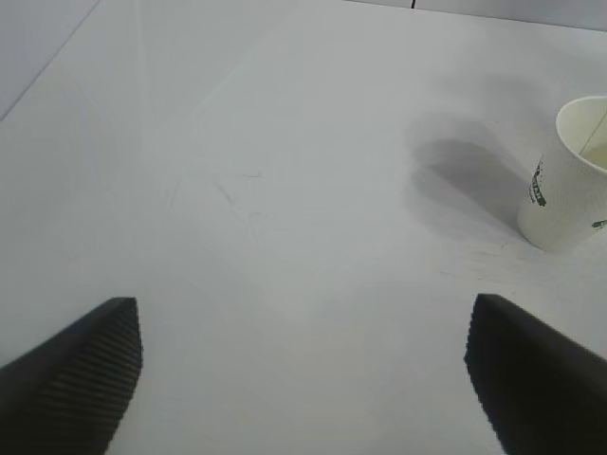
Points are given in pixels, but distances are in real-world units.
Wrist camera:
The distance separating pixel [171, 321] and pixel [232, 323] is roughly 4.8 centimeters.
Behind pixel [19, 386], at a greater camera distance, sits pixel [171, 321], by 30.5 centimeters.
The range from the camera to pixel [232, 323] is 38.6 centimeters.
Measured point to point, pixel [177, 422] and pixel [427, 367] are 18.5 centimeters apart.
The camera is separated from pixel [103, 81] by 54.9 centimeters.
